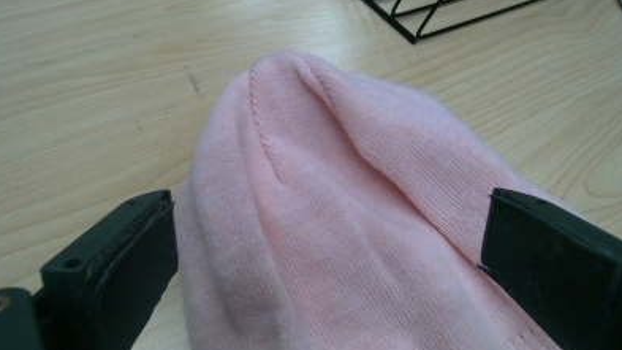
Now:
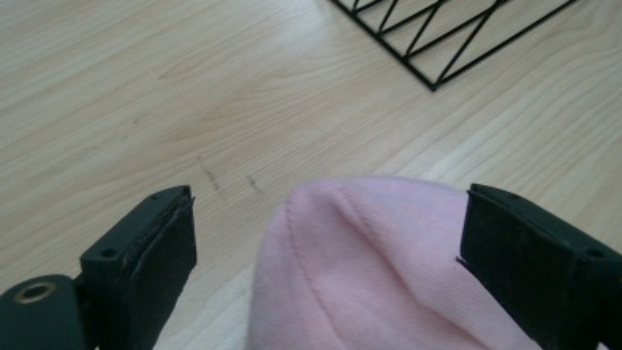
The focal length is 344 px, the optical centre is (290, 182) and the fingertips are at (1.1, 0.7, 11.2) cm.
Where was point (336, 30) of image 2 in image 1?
out of view
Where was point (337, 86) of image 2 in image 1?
[326, 30]
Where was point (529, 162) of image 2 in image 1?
[497, 104]
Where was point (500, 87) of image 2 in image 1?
[477, 48]
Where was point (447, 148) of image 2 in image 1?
[420, 84]
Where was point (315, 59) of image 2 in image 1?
[310, 10]
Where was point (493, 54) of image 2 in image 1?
[473, 24]
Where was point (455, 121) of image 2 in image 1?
[430, 66]
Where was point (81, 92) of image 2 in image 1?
[93, 11]
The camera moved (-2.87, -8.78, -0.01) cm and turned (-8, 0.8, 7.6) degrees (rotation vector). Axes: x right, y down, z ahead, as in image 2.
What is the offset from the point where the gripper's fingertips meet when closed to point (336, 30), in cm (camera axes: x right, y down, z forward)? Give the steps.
Match in image 1: out of view, so can't triangulate
Depth by eye ≈ 27.5 cm
Right of the camera = (x − centre x) × depth ÷ focal length = (336 − 290) × 27.5 ÷ 344 = 3.7 cm
Down from the camera = (y − centre y) × depth ÷ focal length = (30 − 182) × 27.5 ÷ 344 = -12.2 cm
From the fingertips = (right, down, depth) − fingertips = (3.7, -12.2, 27.5) − (1.1, 0.7, 11.2) = (2.6, -12.9, 16.3) cm
Between the fingers? no
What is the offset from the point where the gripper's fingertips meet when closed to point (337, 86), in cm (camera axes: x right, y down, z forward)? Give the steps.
Match in image 1: (326, 30)
Lens distortion: small
Corrected for the turn = (326, 30) rotated by (8, -0.8, -7.6) degrees = (298, -35)
Parallax in y = -35 − 86 = -121 px
Pixels from centre = -35 − 182 = -217 px
Depth = (focal length × move down − pixels from centre × move ahead) ÷ parallax = (344 × (-8.78) − (-217) × (-0.01)) ÷ (-121) = (-3020.32 − 2.17) ÷ (-121) = -3022.49 ÷ (-121) = 25.0 cm
Right of the camera = (x − centre x) × depth ÷ focal length = (337 − 290) × 25.0 ÷ 344 = 3.4 cm
Down from the camera = (y − centre y) × depth ÷ focal length = (86 − 182) × 25.0 ÷ 344 = -7.0 cm
From the fingertips = (right, down, depth) − fingertips = (3.4, -7.0, 25.0) − (1.1, 0.7, 11.2) = (2.3, -7.7, 13.8) cm
Between the fingers? no
